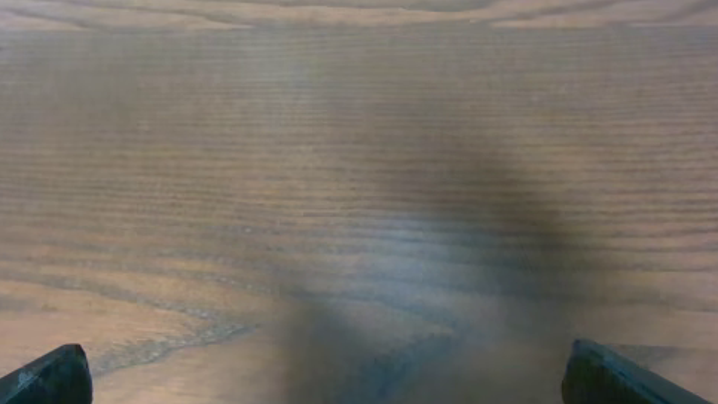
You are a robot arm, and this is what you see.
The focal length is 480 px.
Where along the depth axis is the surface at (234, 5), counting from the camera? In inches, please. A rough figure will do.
12

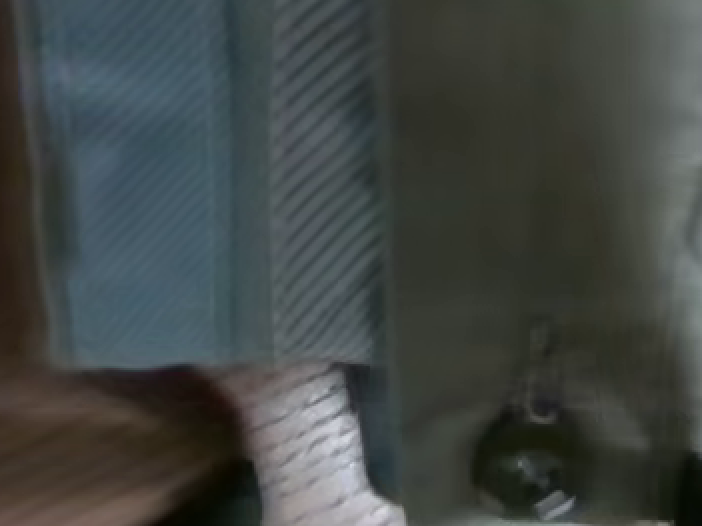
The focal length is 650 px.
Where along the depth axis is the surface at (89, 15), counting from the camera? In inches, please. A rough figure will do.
3

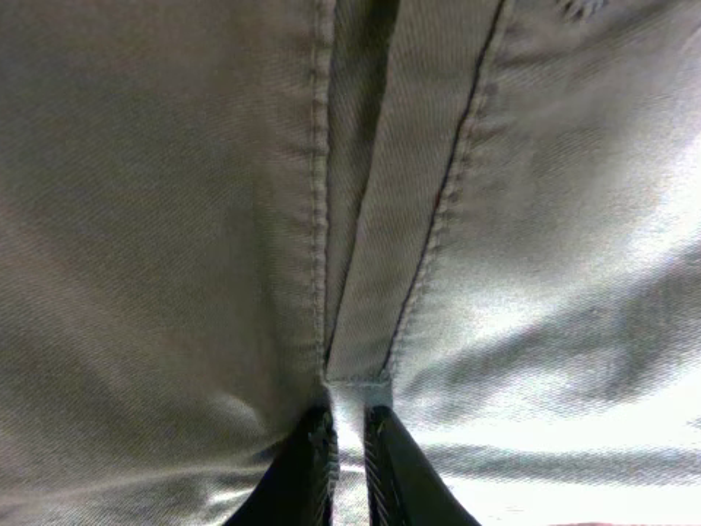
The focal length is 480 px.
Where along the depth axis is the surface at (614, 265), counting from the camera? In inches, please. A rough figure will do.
3

